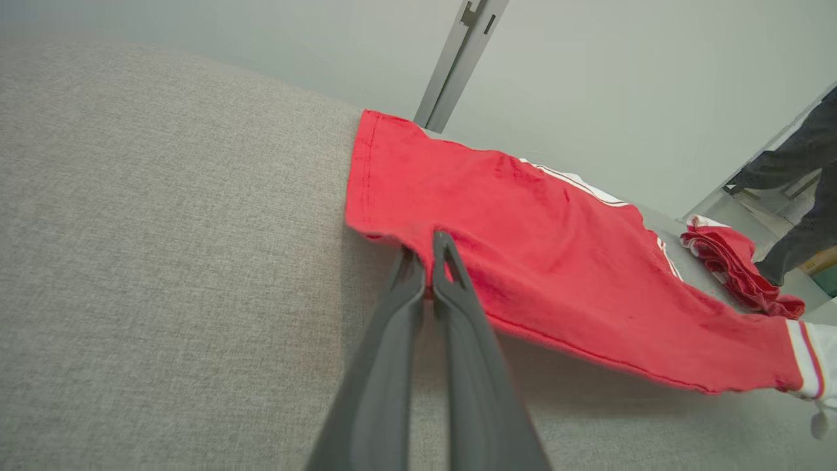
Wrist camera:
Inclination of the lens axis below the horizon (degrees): 42°
